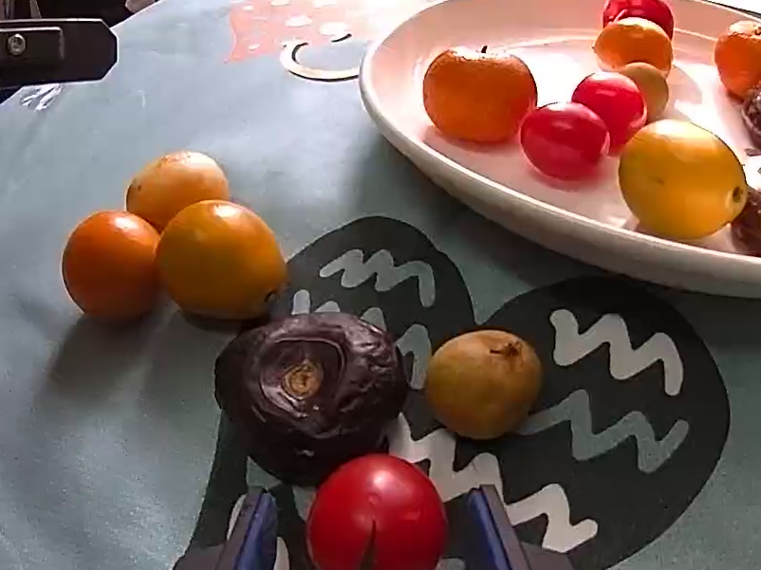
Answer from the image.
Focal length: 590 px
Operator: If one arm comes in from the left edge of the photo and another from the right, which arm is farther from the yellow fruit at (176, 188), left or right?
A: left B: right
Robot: B
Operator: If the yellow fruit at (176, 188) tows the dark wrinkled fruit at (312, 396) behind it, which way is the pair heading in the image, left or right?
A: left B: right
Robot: A
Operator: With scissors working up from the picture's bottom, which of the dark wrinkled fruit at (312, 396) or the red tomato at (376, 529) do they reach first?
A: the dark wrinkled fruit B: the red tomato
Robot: B
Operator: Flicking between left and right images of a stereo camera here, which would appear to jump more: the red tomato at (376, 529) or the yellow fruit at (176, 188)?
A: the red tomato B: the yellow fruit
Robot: A
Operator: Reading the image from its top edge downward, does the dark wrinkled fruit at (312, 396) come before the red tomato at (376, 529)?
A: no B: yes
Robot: B
